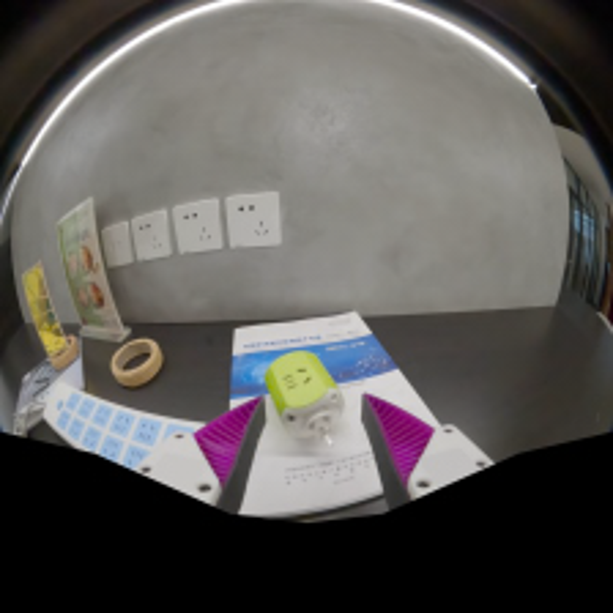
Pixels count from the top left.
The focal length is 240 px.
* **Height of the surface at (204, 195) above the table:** 9.5 in.
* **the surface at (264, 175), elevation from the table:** 10.2 in.
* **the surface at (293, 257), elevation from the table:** 4.7 in.
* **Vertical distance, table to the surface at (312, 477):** 0.9 in.
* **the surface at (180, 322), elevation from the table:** 0.0 in.
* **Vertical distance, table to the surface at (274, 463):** 0.9 in.
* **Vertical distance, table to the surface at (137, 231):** 8.0 in.
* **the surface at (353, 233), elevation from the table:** 6.2 in.
